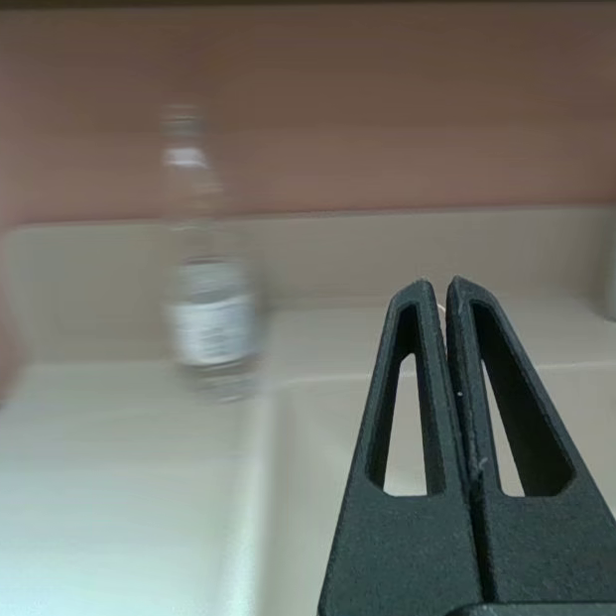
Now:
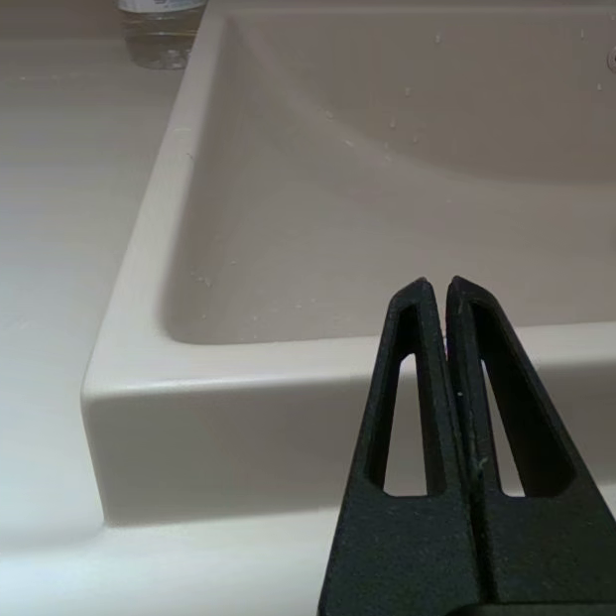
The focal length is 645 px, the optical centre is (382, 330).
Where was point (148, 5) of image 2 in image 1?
[206, 358]
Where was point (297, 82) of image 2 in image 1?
[338, 432]
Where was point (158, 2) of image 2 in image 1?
[214, 356]
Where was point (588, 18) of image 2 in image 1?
[599, 368]
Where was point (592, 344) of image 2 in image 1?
out of view
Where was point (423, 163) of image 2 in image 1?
hidden
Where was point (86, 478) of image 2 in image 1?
out of view
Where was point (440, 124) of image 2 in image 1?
hidden
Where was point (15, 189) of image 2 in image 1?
[91, 582]
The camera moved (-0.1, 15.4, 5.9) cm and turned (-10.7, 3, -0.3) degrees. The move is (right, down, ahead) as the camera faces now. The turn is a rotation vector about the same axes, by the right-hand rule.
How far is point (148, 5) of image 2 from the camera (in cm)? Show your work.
Match in image 1: (206, 358)
Lens distortion: small
Corrected for the turn = (206, 358) rotated by (10.7, -3, 0.3) degrees = (167, 235)
Shift in y = 235 − 5 = 230 px
Pixels from centre = 235 − 330 = -95 px
Depth = (focal length × move down − pixels from centre × move ahead) ÷ shift = (645 × 15.4 − (-95) × 5.9) ÷ 230 = (9933 − (-560.5)) ÷ 230 = 10493.5 ÷ 230 = 45.6 cm
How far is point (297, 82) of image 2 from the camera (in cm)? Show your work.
Match in image 1: (338, 432)
Lens distortion: small
Corrected for the turn = (338, 432) rotated by (10.7, -3, 0.3) degrees = (304, 311)
Shift in y = 311 − 82 = 229 px
Pixels from centre = 311 − 330 = -19 px
Depth = (focal length × move down − pixels from centre × move ahead) ÷ shift = (645 × 15.4 − (-19) × 5.9) ÷ 229 = (9933 − (-112.1)) ÷ 229 = 10045.1 ÷ 229 = 43.9 cm
